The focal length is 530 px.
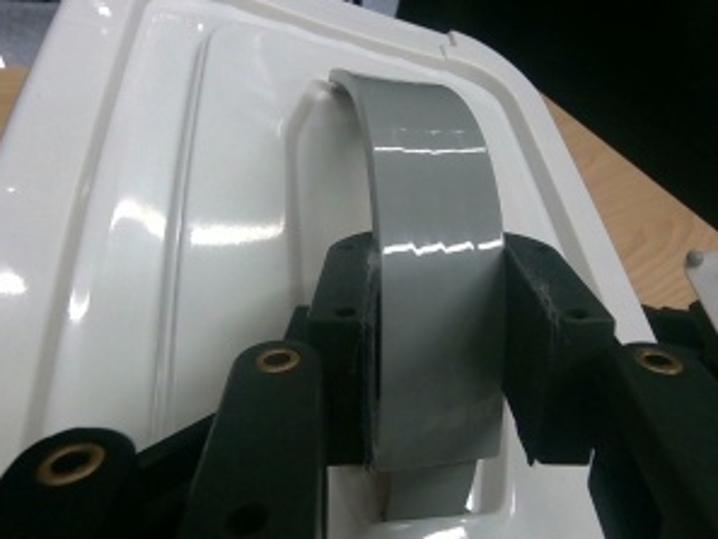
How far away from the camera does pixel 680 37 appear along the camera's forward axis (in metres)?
1.034

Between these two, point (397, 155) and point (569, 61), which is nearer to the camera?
point (397, 155)

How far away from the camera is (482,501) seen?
0.369 feet

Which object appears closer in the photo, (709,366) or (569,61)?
(709,366)

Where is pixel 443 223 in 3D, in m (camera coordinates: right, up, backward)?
(0.015, 0.008, -0.093)

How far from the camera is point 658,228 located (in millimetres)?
466

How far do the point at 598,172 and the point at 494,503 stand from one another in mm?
471

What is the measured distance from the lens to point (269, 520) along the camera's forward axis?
46 millimetres

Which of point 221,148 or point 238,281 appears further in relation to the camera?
point 221,148

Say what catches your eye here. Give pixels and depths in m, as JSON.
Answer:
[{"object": "glossy white lid", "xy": [117, 235], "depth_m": 0.118}, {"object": "grey handle", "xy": [438, 286], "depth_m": 0.090}]

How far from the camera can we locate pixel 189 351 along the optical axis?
0.361 ft

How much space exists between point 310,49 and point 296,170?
0.061 meters

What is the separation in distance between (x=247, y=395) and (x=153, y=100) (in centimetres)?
12.3

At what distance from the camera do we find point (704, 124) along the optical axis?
3.499 ft

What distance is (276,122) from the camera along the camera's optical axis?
171 mm

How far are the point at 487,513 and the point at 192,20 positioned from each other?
0.180 meters

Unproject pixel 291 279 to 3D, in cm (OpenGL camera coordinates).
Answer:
(-1.7, -0.2, -13.6)

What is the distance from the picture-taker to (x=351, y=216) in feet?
0.520
